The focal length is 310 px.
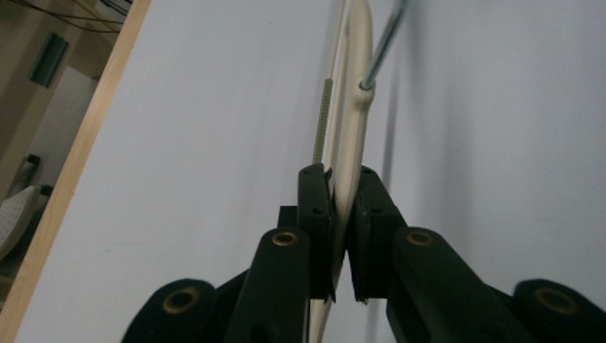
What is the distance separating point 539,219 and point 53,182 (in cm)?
201.9

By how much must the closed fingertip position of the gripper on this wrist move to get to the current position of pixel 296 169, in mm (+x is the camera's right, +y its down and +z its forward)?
(-15, -9, 113)

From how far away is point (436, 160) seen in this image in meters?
0.184

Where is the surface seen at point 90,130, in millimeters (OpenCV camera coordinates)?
(-288, -55, 417)

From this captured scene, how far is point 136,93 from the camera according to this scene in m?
0.358

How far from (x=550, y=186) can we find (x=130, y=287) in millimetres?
308

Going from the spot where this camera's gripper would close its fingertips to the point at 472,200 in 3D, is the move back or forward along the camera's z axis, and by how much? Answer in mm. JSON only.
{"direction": "forward", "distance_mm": 55}

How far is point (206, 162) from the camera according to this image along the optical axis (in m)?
0.271

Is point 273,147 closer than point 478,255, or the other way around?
point 478,255

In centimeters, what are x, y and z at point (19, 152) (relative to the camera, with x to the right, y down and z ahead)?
(-103.3, -7.0, 111.9)

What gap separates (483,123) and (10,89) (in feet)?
4.875

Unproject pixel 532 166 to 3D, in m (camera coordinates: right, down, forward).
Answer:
(0.119, -0.003, 0.161)

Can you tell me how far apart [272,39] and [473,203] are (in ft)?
0.708

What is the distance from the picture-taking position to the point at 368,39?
87 millimetres

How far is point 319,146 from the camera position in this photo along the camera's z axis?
22.1 centimetres

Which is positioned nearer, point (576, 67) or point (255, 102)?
point (576, 67)

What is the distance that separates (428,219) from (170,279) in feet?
0.655

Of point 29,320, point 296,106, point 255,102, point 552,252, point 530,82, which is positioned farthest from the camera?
point 29,320

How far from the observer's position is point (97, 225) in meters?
0.313

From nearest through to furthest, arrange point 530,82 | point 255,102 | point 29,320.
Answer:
point 530,82
point 255,102
point 29,320

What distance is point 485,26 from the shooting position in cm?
19.5

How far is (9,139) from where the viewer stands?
109.4cm

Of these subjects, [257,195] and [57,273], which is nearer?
[257,195]

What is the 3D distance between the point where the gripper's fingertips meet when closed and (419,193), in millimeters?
91

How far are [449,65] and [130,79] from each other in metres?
0.353

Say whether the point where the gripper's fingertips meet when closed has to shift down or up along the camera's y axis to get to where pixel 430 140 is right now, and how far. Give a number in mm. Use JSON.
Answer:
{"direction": "up", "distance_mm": 26}

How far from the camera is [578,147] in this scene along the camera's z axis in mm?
154
